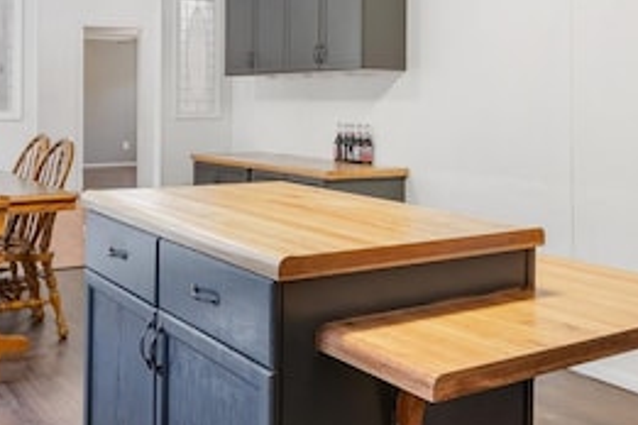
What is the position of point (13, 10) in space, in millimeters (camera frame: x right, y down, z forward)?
(-1965, -1298, 5458)

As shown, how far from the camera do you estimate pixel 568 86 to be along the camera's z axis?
3.68 metres

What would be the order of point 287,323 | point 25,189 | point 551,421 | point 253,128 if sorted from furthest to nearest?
point 253,128 > point 25,189 > point 551,421 > point 287,323

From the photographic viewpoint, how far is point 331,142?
17.5ft

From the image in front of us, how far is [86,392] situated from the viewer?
242 centimetres

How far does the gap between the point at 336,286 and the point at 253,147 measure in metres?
4.66

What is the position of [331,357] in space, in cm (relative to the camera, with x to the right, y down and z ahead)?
(2, 25, 159)

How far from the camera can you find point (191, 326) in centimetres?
182

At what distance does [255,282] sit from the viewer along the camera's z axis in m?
1.58

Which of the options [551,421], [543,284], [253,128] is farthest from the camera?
[253,128]

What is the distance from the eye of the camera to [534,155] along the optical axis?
389cm

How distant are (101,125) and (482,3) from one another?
28.4ft

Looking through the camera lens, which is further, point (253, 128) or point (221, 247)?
point (253, 128)

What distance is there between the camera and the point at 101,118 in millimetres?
11871

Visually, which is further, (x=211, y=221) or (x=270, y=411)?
(x=211, y=221)

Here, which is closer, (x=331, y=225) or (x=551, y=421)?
(x=331, y=225)

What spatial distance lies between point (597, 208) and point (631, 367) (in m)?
0.64

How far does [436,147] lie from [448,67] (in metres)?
0.42

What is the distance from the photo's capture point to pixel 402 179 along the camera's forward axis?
4.70 metres

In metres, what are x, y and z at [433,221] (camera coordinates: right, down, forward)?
(0.26, 0.01, 1.96)

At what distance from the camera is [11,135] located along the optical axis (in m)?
5.59

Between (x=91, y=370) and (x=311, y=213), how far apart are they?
0.78 m

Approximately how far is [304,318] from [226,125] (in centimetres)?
491
